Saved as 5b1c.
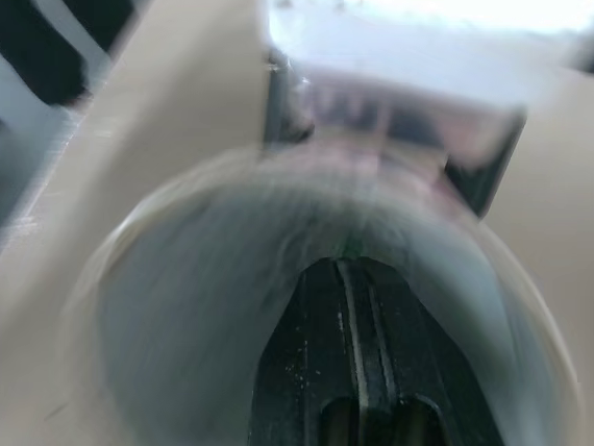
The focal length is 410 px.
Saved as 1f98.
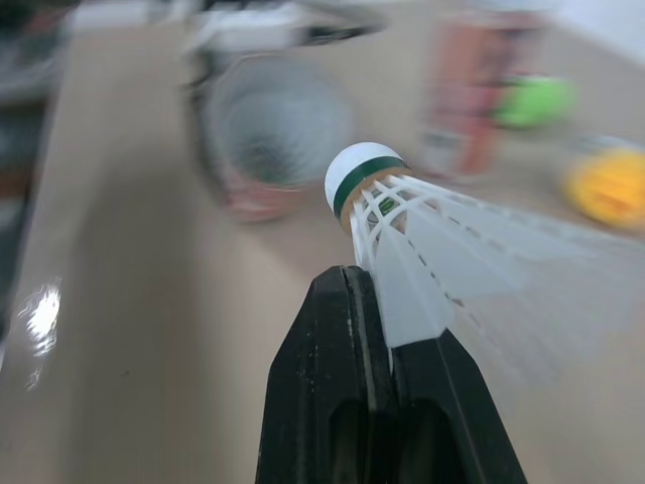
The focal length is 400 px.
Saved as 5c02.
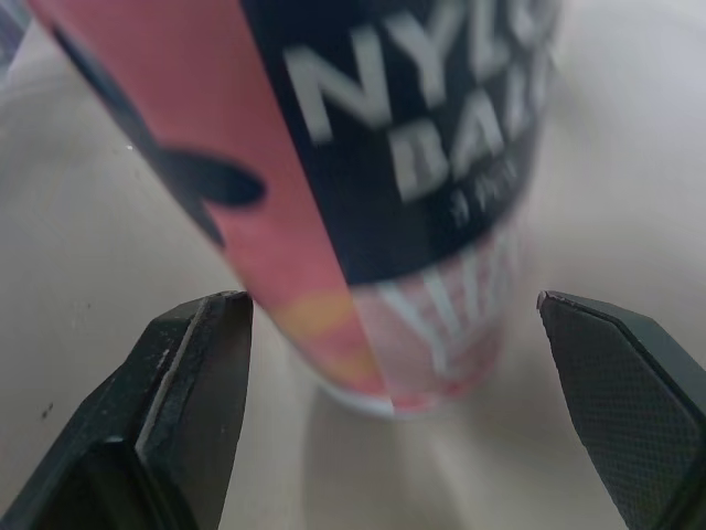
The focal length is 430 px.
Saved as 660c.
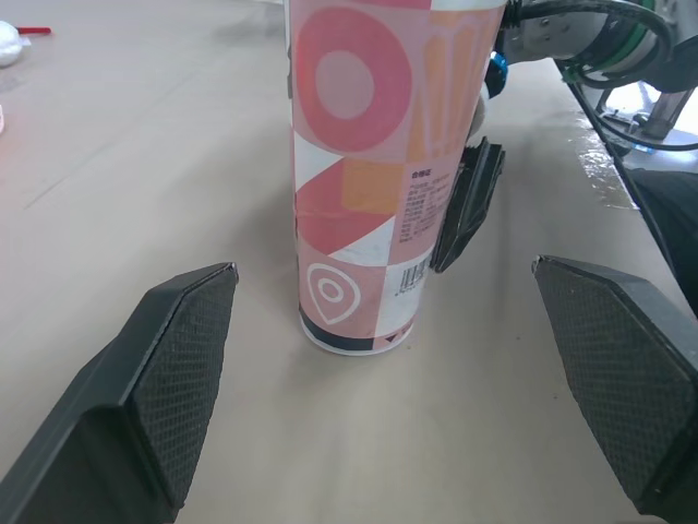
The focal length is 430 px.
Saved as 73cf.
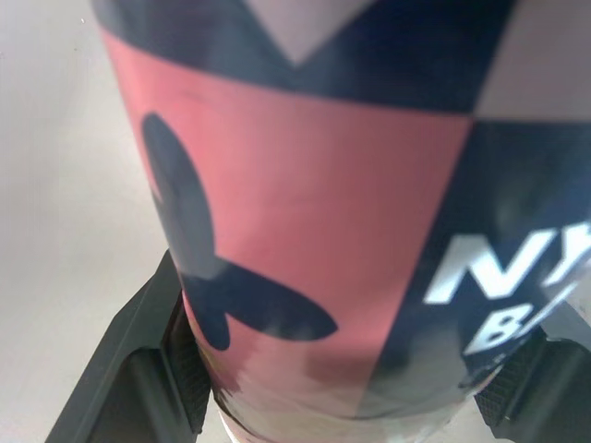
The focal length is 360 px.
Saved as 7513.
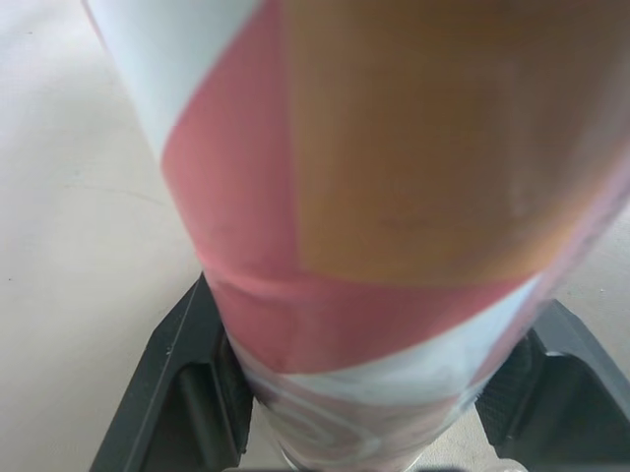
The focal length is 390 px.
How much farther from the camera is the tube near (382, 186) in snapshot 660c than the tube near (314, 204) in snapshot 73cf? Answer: 86 mm
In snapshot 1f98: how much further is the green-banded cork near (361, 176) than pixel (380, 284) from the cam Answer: approx. 37 mm
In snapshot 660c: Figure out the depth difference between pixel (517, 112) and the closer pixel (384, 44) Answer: approx. 311 mm
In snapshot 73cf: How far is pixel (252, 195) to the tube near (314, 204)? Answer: approx. 8 mm
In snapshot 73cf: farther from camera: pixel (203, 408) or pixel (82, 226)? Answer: pixel (82, 226)
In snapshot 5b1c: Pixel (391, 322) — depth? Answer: approx. 64 mm
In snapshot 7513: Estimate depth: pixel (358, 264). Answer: approx. 56 mm
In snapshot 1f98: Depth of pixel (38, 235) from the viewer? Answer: approx. 295 mm
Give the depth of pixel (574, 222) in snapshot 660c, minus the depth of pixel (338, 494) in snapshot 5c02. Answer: 191 mm
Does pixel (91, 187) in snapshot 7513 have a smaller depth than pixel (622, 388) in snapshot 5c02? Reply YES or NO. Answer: NO
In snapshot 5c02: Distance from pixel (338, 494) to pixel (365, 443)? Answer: approx. 12 mm
